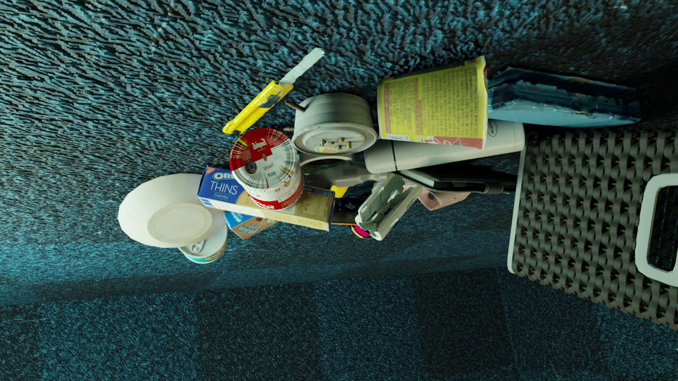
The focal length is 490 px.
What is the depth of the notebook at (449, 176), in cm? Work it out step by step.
Endpoints: (397, 172), (517, 179)
Physical span: about 19.4 cm
Span in pixels = sqrt((517 - 397)^2 + (179 - 172)^2) = 120 px
Distance from the camera = focal length * physical span / span in pixels = 490 * 19.4 / 120 = 79.2 cm
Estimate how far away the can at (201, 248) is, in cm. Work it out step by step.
Endpoints: (179, 249), (227, 226)
Physical span: about 10.7 cm
Span in pixels = sqrt((227 - 179)^2 + (249 - 226)^2) = 53 px
Distance from the camera = focal length * physical span / span in pixels = 490 * 10.7 / 53 = 98.9 cm
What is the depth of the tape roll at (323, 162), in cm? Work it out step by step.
Endpoints: (299, 162), (353, 164)
Physical span: about 8.5 cm
Span in pixels = sqrt((353 - 299)^2 + (164 - 162)^2) = 54 px
Distance from the camera = focal length * physical span / span in pixels = 490 * 8.5 / 54 = 77.1 cm
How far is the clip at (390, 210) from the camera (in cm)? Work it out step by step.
Endpoints: (407, 179), (364, 229)
Physical span: about 12.0 cm
Span in pixels = sqrt((407 - 364)^2 + (229 - 179)^2) = 66 px
Distance from the camera = focal length * physical span / span in pixels = 490 * 12.0 / 66 = 89.1 cm
